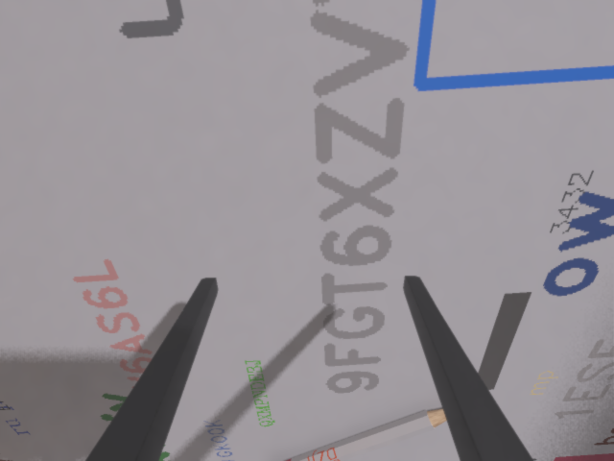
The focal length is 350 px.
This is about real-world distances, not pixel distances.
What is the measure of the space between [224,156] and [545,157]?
9.8 centimetres

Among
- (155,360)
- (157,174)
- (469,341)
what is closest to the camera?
(155,360)

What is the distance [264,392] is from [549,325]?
0.429ft

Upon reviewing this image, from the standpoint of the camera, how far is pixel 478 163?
108 millimetres

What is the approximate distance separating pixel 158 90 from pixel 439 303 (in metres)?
0.123

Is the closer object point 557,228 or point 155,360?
point 155,360

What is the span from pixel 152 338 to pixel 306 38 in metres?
0.126

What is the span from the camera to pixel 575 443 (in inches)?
8.06

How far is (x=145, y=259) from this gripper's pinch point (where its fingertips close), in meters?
0.061

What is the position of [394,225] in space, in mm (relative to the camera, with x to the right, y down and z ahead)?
(30, -2, 119)

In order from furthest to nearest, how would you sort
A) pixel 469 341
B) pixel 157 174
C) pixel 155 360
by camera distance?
1. pixel 469 341
2. pixel 157 174
3. pixel 155 360

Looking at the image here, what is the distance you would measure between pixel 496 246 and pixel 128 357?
0.155 metres

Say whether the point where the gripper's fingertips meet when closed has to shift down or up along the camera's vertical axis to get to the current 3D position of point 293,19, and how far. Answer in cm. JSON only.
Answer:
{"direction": "up", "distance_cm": 6.8}

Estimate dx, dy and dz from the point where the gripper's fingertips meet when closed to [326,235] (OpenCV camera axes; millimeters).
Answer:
(6, -14, 14)

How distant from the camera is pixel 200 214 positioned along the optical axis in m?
0.114

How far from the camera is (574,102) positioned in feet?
0.323

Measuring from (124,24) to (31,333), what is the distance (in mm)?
126

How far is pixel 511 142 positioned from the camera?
10.4 centimetres

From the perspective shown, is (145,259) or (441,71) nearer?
(441,71)

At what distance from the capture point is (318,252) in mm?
123

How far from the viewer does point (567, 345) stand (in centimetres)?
15.6

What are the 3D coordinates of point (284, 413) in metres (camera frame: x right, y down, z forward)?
(-0.011, 0.093, 0.177)

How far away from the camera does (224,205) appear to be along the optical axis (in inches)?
4.41

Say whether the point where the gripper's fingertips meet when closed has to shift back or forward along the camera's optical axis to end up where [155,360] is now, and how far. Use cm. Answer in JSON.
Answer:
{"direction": "back", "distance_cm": 2.9}

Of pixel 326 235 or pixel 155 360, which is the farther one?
pixel 326 235

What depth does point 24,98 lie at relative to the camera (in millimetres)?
93

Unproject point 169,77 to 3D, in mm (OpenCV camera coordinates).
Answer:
(-36, -40, 91)
